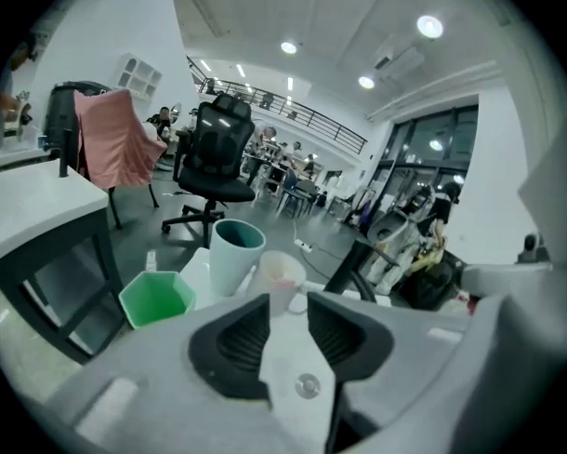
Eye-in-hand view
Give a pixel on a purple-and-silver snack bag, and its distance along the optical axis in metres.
I don't see the purple-and-silver snack bag anywhere in the frame.

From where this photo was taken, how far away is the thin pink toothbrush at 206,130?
I can't see the thin pink toothbrush here.

Could you check which is nearer to the camera, the pale cup at 280,271 or the point at 384,151?
Looks like the pale cup at 280,271.

Can you tell me whether the point at 350,140 or the point at 156,247 is closer to the camera?
It's the point at 156,247.

By what amount is the point at 363,193 deeper than the teal cup at 234,257?
4.17 meters behind.

